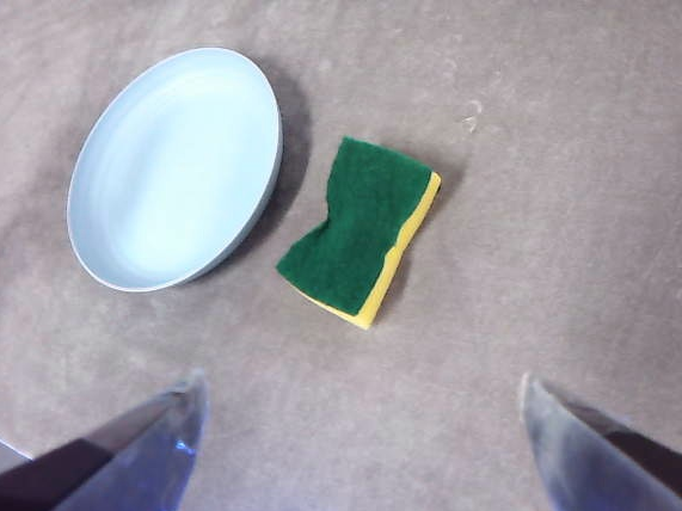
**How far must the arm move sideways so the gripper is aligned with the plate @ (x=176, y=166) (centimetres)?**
Left 15.3 cm

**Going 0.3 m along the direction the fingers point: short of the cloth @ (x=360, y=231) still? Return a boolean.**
False

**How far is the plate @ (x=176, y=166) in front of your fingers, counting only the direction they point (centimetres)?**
32.6 cm

